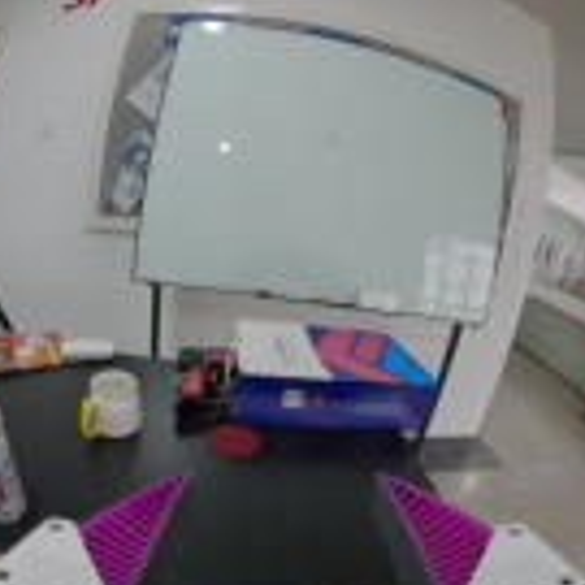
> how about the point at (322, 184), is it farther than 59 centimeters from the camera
Yes.
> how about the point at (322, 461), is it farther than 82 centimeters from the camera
No.
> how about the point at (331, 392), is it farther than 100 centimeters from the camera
No.
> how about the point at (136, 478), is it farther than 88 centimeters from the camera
No.
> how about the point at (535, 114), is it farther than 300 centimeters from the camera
No.
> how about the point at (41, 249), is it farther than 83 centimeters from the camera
Yes.
